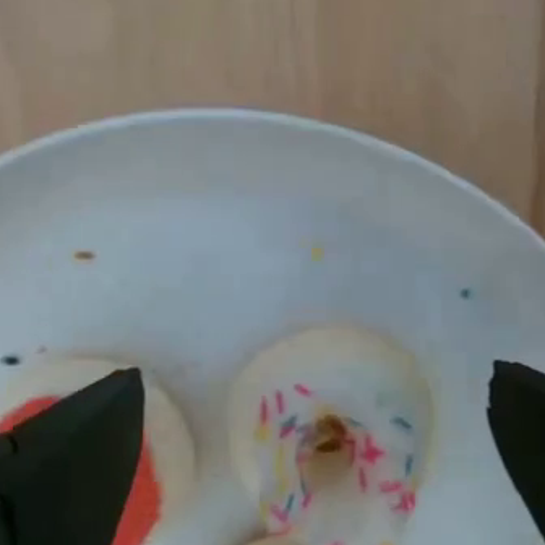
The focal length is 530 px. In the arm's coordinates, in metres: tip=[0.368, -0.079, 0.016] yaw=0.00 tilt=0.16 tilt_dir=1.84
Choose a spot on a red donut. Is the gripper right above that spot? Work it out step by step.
Red donut: at (146, 493)
Going straight down, the gripper lands at: (310, 361)
Error right in the picture: about -0.037 m
Error up in the picture: about -0.028 m
Picture right, in the arm's axes = (cos(yaw), sin(yaw)) = (cos(0.00), sin(0.00)) = (1.000, 0.000)
Picture up, in the arm's axes = (-sin(yaw), cos(yaw)) = (0.000, 1.000)
Move = error right * picture right + error up * picture up = -0.037 * (1.000, 0.000) + (-0.028) * (0.000, 1.000) = (-0.037, -0.028) m
New position = tip + move = (0.368, -0.079) + (-0.037, -0.028) = (0.331, -0.107) m
Distance to move = sqrt((-0.037)^2 + (-0.028)^2) = 0.046 m
Lined up (within 0.02 m)? 0.046 >= 0.02, so no
